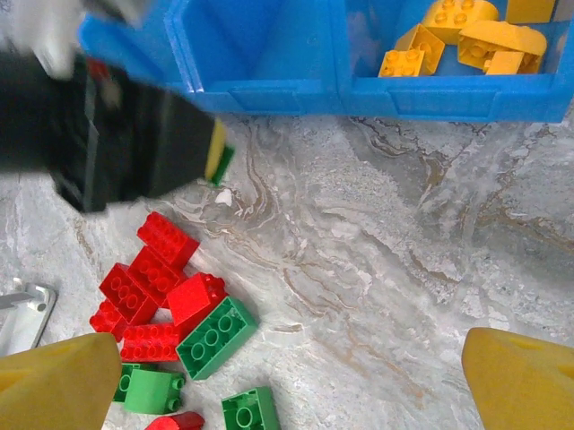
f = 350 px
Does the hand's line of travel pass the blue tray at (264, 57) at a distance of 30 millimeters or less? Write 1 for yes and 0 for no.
0

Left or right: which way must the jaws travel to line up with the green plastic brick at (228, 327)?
left

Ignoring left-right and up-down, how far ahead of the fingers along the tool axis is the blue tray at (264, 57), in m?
0.379 meters

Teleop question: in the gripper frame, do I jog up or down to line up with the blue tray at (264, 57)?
up

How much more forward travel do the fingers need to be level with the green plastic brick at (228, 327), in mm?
153 millimeters

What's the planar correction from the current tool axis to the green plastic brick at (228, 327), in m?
0.050 meters left, 0.135 meters down

